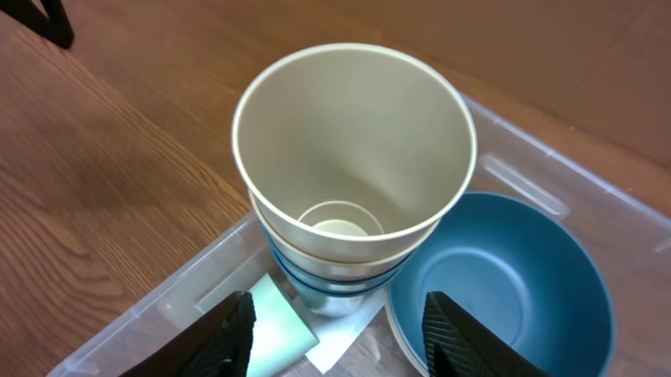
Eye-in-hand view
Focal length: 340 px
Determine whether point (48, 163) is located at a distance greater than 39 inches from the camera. Nope.
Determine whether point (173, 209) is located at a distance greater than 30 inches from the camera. Nope.
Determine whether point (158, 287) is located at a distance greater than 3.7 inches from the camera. Yep.
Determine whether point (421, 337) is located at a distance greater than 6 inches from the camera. Yep.
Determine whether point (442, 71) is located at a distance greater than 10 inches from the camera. Yep.
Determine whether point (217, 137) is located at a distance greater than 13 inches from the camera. Yep.
